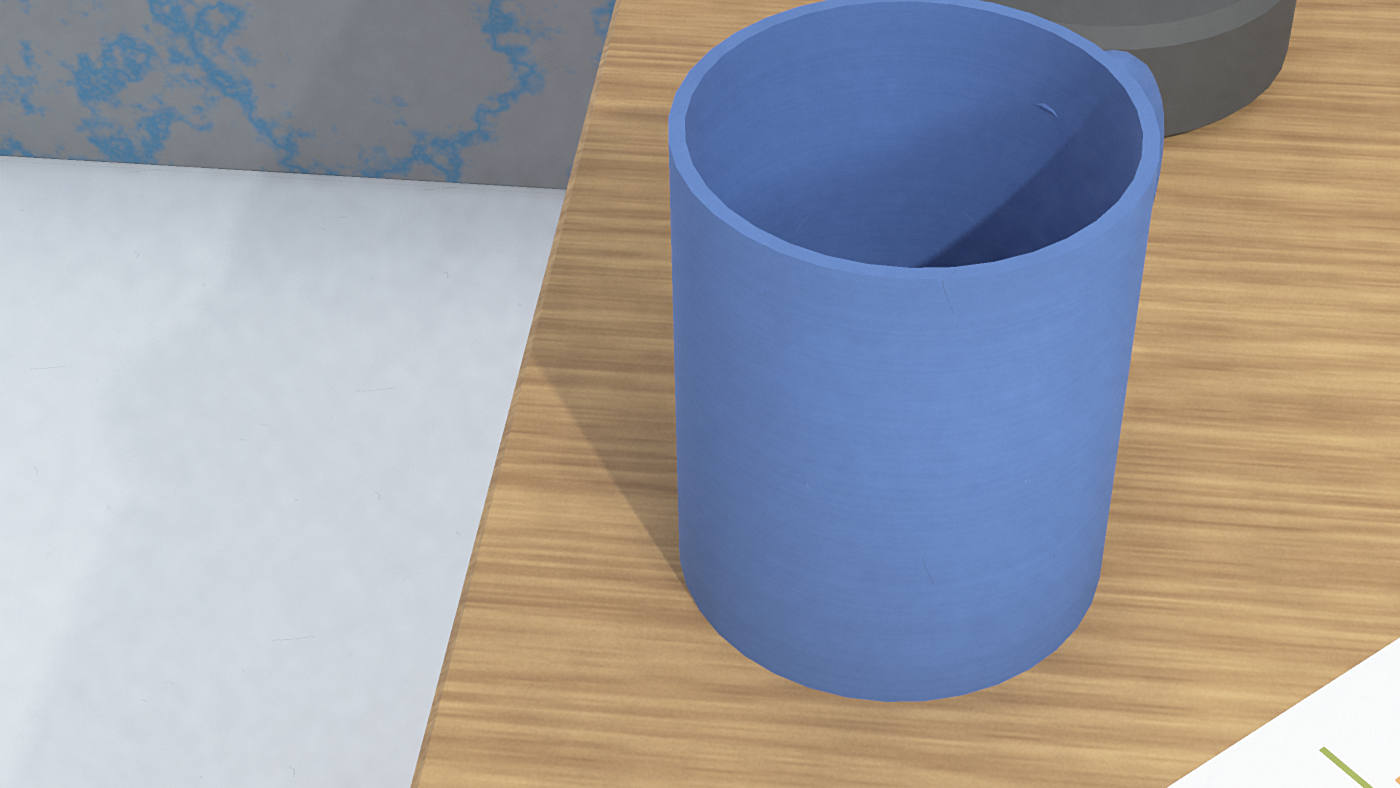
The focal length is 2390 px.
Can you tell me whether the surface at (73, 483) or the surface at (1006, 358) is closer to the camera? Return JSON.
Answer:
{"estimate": "surface at (1006, 358)"}
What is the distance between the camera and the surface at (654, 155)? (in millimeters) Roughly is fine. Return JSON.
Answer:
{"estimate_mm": 599}
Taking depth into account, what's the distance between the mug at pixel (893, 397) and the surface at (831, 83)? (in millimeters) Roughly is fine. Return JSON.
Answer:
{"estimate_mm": 83}
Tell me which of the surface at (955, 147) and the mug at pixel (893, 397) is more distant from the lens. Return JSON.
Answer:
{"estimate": "surface at (955, 147)"}
